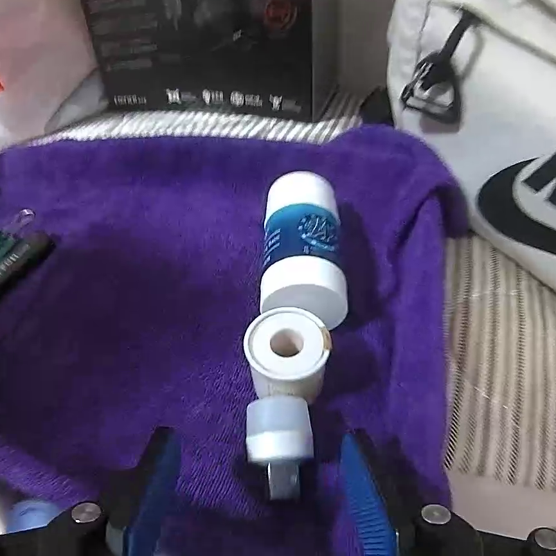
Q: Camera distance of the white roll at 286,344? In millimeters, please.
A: 144 mm
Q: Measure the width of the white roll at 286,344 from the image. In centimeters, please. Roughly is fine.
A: 3 cm
